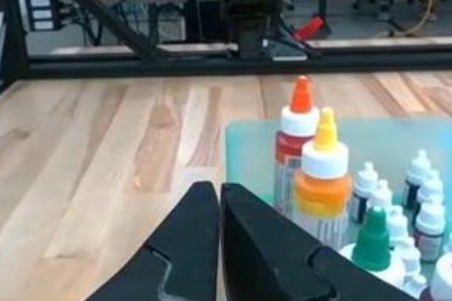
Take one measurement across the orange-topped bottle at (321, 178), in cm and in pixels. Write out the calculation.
Actual span ≈ 3.2 cm
Edge pixels: (296, 177), (350, 180)
Span in the image = √((350 - 296)² + (180 - 177)²) = 54 px
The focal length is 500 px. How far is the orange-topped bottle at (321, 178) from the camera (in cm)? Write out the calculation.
Distance = focal length × actual span / span in the image = 500 × 3.2 / 54 = 29.6 cm
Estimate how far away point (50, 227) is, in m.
0.408
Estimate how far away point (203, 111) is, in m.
0.622
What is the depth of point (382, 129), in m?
0.408
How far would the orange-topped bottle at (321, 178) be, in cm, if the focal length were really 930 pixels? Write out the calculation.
Distance = focal length × actual span / span in the image = 930 × 3.2 / 54 = 55.1 cm
